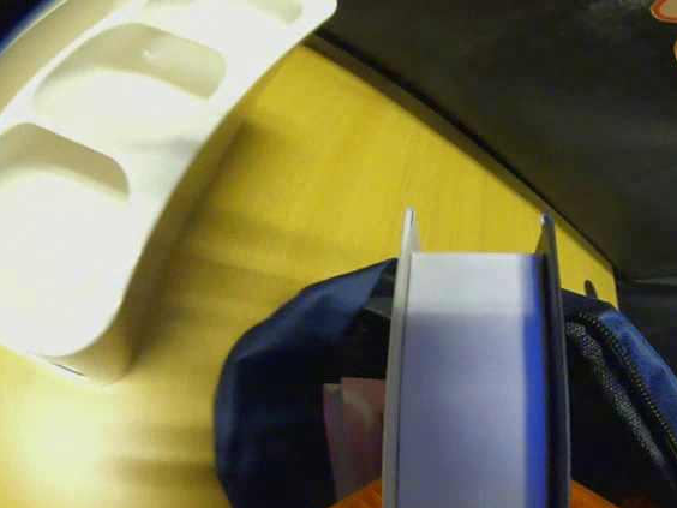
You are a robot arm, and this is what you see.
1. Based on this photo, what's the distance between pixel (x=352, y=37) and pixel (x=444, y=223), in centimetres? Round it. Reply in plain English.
Looks like 29 cm.
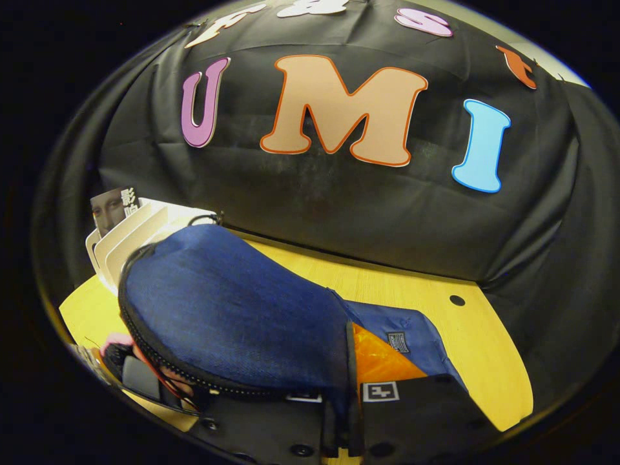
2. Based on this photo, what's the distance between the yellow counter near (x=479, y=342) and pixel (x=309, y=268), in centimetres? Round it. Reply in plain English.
Looks like 46 cm.
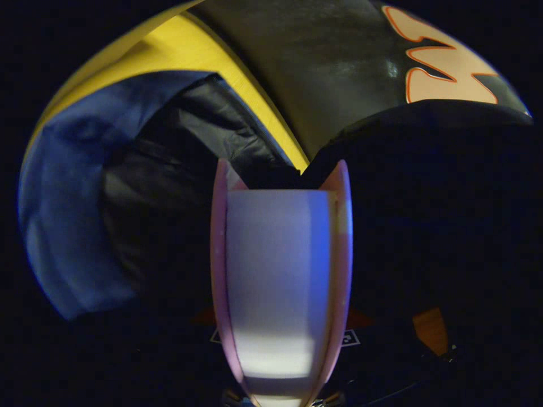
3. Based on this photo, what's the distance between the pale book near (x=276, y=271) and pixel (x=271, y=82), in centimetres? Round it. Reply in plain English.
Looks like 45 cm.
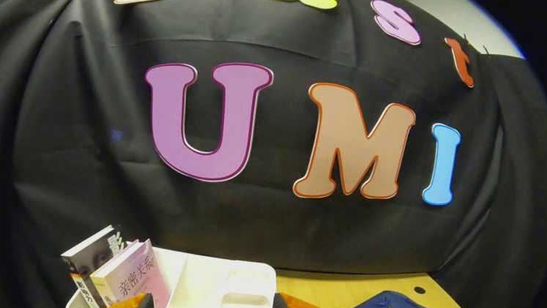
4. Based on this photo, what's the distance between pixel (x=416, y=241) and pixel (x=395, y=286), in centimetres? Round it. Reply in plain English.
Looks like 20 cm.
